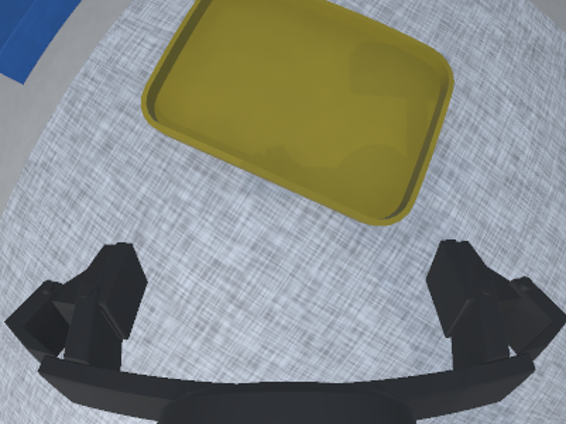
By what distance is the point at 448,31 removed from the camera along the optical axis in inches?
11.23

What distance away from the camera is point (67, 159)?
287mm

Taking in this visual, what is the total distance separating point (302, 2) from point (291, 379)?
0.347m

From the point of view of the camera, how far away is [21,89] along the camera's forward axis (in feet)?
3.540

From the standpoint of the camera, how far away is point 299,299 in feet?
0.931

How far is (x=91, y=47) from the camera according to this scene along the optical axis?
1.077 meters

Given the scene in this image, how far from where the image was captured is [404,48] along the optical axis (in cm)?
27.8

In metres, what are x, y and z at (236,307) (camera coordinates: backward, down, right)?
(-0.284, 0.083, -0.040)

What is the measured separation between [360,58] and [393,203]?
135 mm

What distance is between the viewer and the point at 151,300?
28.5cm

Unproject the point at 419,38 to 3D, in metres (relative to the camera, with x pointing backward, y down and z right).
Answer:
(-0.285, -0.169, 0.136)

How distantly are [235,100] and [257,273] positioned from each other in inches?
5.94

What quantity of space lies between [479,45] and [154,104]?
1.091ft

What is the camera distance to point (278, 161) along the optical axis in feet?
0.926
